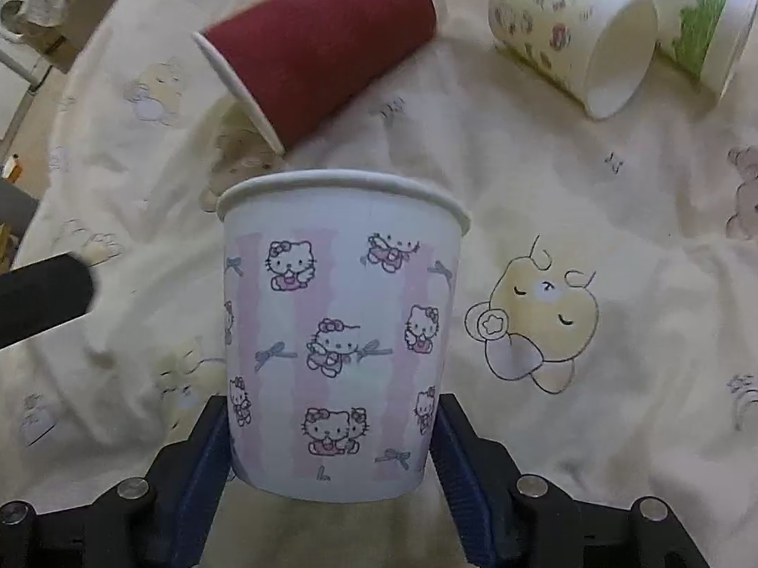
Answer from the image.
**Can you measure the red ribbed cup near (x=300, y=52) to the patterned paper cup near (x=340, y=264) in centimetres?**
15.1

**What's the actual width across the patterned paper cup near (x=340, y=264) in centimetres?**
5.1

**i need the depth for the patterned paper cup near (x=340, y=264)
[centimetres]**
8.3

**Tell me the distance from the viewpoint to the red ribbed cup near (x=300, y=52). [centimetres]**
18.5

